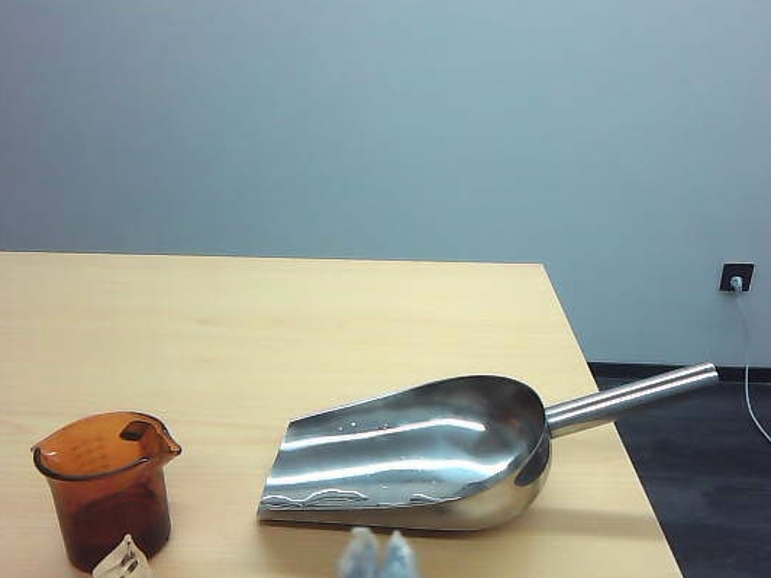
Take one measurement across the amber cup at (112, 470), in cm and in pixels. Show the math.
Real size ≈ 7.4 cm
Opposite edges: (93, 415), (140, 548)
Size in pixels = sqrt((140 - 93)^2 + (548 - 415)^2) = 141 px
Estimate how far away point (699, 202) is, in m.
1.955
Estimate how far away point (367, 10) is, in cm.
168.4
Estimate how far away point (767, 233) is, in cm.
200.5
